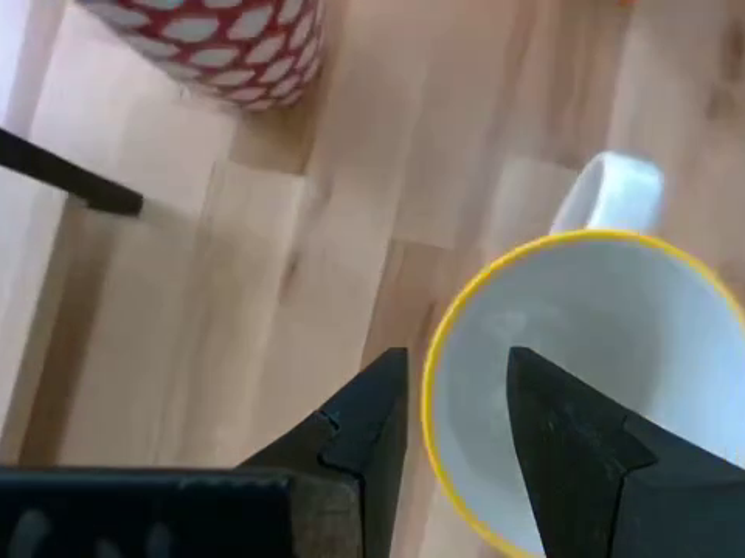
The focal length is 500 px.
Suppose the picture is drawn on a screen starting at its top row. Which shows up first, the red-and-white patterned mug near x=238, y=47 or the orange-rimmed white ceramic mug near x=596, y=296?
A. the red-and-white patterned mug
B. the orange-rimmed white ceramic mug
A
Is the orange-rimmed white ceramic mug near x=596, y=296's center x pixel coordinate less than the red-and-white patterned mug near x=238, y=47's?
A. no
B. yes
A
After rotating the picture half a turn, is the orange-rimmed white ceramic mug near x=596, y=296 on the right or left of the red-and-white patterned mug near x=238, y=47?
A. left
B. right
A
